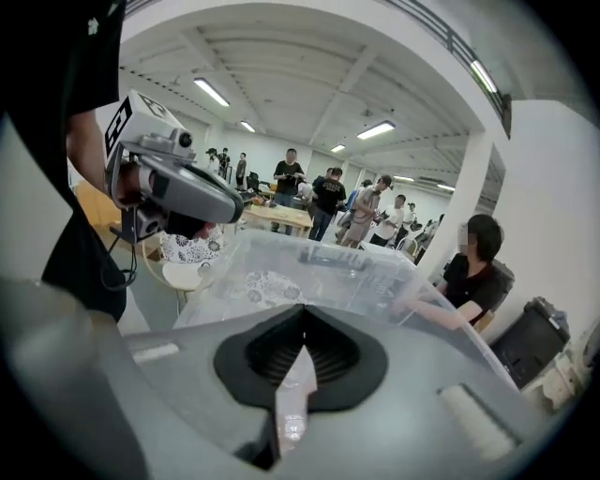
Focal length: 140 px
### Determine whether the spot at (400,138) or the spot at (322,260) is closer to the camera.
The spot at (322,260), by the look of it.

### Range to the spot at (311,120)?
I'd say 3.15 m.

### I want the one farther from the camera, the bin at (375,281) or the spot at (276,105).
The spot at (276,105), by depth.

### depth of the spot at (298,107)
Around 2.56 m.

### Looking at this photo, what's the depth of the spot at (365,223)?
Roughly 2.25 m from the viewpoint.

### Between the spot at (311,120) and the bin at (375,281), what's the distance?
Approximately 4.25 m.

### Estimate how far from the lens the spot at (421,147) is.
About 2.10 m.

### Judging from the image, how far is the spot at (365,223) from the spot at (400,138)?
The distance is about 2.33 m.

